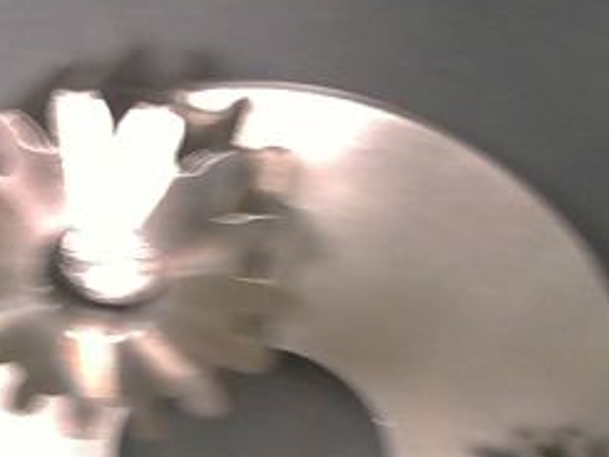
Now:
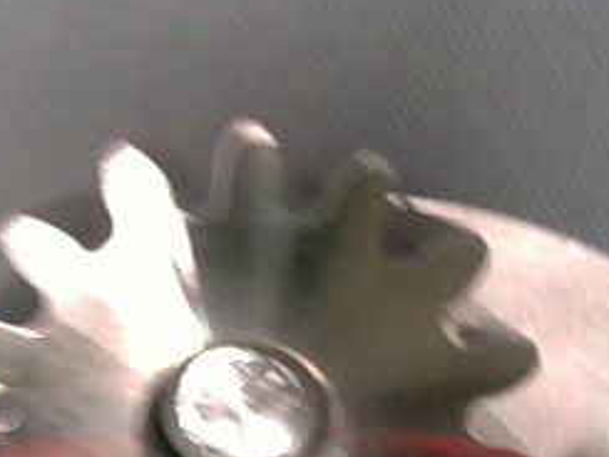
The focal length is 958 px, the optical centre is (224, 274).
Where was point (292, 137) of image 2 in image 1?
[179, 39]
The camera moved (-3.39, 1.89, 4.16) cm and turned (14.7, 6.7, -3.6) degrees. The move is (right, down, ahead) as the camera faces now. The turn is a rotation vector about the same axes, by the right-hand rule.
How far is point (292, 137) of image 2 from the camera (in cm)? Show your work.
Same point in image 1: (179, 39)
Lens distortion: small
With the camera's turn undone = (179, 39) rotated by (-14.7, -6.7, 3.6) degrees = (75, 282)
Disparity in x = 75 − 292 = -217 px
Pixels from centre = 75 − 224 = -149 px
Depth = (focal length × move right − pixels from centre × move ahead) / disparity = (958 × (-3.39) − (-149) × 4.16) / (-217) = (-3247.62 − (-619.84)) / (-217) = -2627.78 / (-217) = 12.1 cm
